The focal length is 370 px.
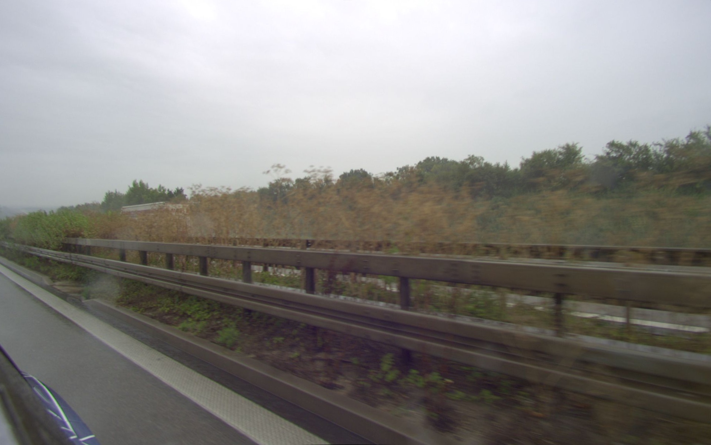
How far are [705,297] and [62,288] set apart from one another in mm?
12135

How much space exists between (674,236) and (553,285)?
0.99 m

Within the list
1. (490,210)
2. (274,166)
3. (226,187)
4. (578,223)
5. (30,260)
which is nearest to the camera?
(578,223)

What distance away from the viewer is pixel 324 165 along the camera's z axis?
491 cm

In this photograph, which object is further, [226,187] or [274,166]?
[226,187]

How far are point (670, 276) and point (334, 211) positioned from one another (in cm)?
327

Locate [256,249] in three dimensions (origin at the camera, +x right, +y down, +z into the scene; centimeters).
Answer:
(-119, 35, 467)

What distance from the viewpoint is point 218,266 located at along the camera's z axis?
8988 millimetres

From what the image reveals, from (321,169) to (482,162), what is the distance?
91.0 ft

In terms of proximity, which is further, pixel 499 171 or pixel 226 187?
pixel 499 171

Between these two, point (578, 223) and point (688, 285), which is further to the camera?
point (578, 223)

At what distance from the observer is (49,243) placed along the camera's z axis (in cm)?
1220

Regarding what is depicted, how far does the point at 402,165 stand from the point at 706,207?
3287 mm

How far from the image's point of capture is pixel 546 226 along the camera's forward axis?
292 centimetres

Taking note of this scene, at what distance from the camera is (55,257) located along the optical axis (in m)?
12.2

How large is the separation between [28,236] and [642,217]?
18.7 metres

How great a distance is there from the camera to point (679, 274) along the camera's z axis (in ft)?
6.93

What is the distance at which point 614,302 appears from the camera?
2.17 m

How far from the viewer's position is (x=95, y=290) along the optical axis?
10601 millimetres

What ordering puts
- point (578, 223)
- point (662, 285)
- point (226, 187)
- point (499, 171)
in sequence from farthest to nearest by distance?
1. point (499, 171)
2. point (226, 187)
3. point (578, 223)
4. point (662, 285)

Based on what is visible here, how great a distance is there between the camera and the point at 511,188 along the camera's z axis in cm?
2849

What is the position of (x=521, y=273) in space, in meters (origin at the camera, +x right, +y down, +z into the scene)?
(1.21, 0.36, 2.62)

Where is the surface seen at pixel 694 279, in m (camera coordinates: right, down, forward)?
(1.95, 0.32, 2.09)
